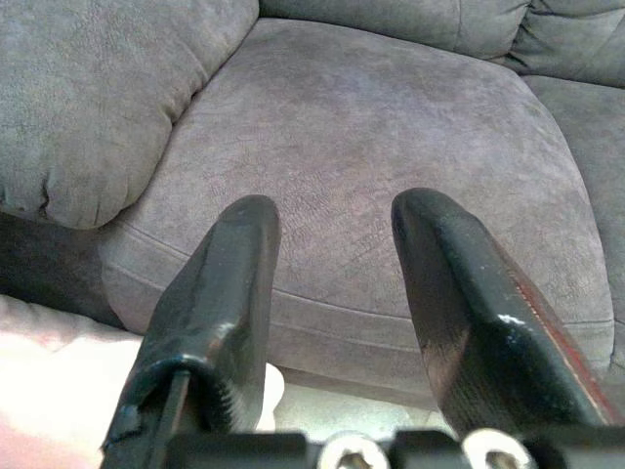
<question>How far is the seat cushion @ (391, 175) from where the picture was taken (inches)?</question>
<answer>About 15.2 inches.</answer>
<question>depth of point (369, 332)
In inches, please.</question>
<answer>About 14.6 inches.</answer>
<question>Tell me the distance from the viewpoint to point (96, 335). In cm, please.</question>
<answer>About 40.2 centimeters.</answer>
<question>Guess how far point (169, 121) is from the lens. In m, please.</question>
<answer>About 0.371 meters.</answer>
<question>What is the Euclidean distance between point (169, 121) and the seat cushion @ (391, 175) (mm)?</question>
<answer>About 217 millimeters.</answer>
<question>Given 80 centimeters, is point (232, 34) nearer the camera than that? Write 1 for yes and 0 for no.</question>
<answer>1</answer>
